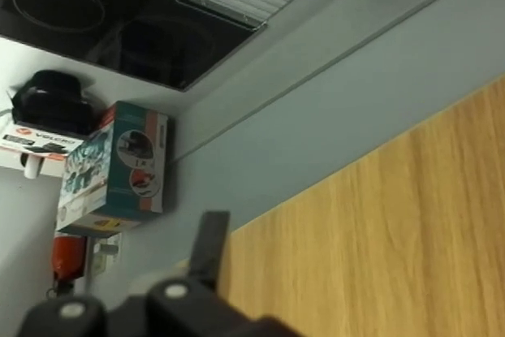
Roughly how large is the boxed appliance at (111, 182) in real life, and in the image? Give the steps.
True span ≈ 32.0 cm
Endpoints: (108, 236), (116, 103)
Span in the image = √((116 - 108)² + (236 - 103)²) = 133 px
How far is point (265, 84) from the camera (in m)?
1.134
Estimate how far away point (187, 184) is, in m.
1.323
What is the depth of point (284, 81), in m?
1.086
